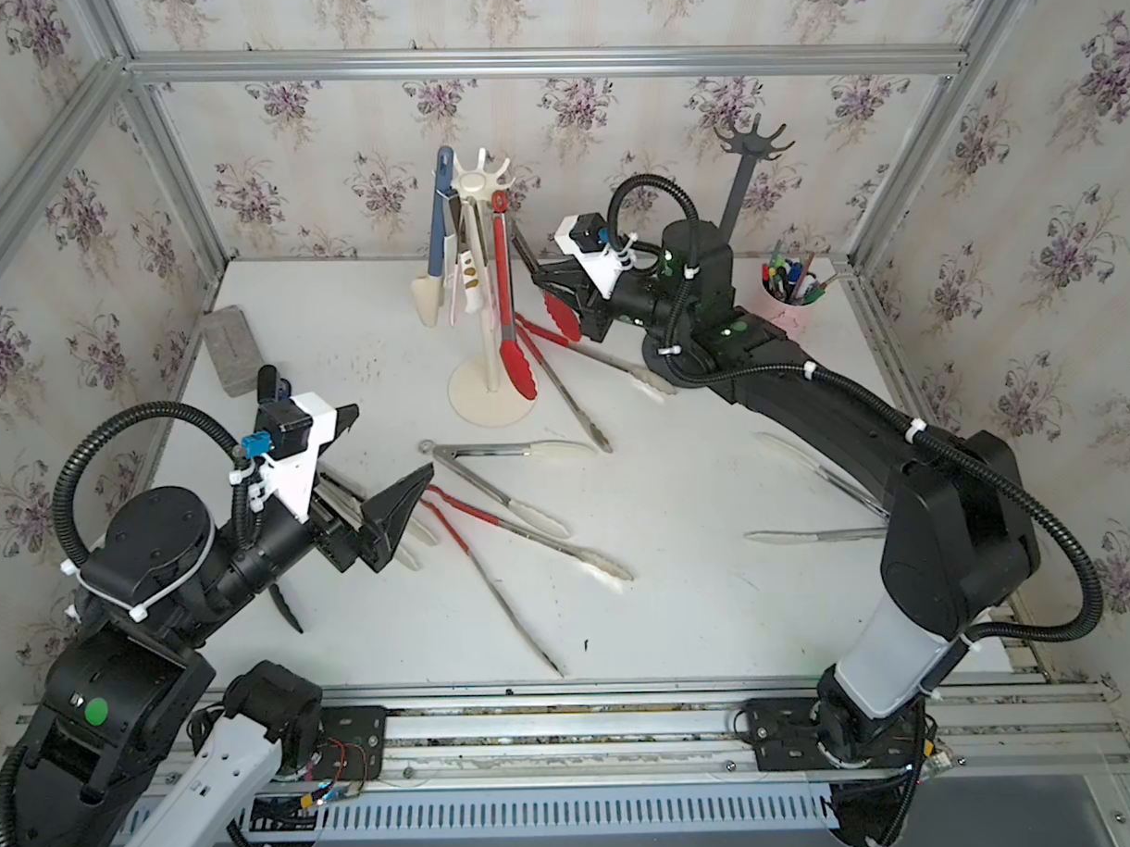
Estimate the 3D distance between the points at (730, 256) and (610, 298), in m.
0.136
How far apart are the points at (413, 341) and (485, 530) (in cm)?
34.5
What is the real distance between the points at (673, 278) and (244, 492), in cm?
42.1
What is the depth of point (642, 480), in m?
0.967
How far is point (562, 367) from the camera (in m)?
1.085
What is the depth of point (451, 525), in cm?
90.6
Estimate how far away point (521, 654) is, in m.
0.806
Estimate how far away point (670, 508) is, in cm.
92.0
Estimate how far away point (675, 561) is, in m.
0.884
